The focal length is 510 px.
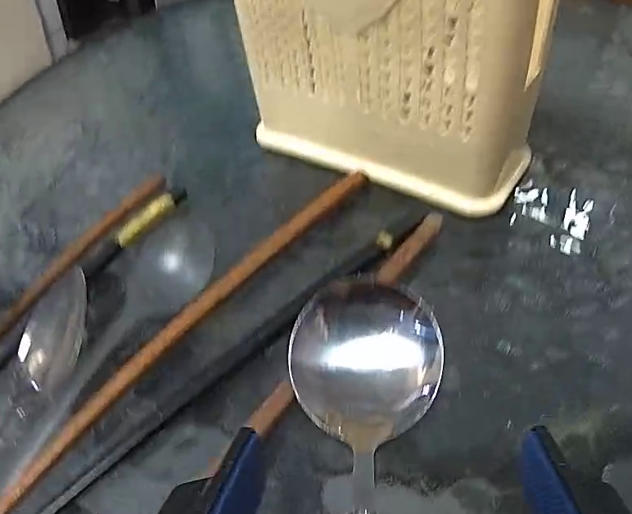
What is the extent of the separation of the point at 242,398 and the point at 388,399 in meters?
0.053

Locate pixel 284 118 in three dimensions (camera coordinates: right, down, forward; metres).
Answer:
(-0.017, -0.069, 0.244)

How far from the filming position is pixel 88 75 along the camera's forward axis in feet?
1.277

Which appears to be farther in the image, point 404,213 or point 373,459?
point 404,213

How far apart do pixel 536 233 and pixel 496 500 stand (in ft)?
0.378

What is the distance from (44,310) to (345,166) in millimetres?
145

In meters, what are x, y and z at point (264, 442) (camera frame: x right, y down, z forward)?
(-0.017, 0.056, 0.146)

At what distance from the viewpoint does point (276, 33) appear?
208mm

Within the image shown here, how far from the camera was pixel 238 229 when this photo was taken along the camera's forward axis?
0.217 m

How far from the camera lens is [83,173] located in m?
0.272

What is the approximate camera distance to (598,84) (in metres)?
0.295

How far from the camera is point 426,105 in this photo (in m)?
0.188

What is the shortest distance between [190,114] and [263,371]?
195 millimetres

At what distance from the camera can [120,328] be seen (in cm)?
18.4

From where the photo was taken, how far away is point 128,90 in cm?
34.8

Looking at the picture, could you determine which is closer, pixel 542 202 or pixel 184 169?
pixel 542 202

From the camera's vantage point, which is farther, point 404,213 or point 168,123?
point 168,123
